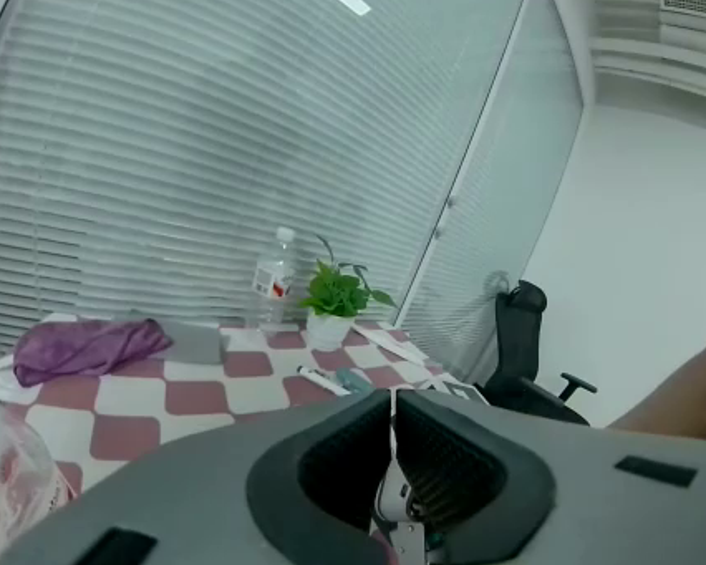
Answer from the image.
What's the camera depth reading for the point at (x=350, y=206) in millimeters? No need to be exact. Answer in JSON. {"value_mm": 583}
Quick one: depth of the point at (x=196, y=282) in millimeters? No need to be exact. Answer in JSON. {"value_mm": 472}
Depth to the point at (x=521, y=232), please. [millimeters] No need to be exact. Answer in JSON. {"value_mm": 1186}
Depth to the point at (x=244, y=154), please. [millimeters] No need to be exact. Answer in JSON. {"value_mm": 419}
Which one is more distant from the lens: the point at (x=481, y=164) or the point at (x=292, y=80)? Answer in JSON. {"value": "point at (x=481, y=164)"}
Under 300 mm from the camera, the point at (x=299, y=75)? Answer in JSON. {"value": false}
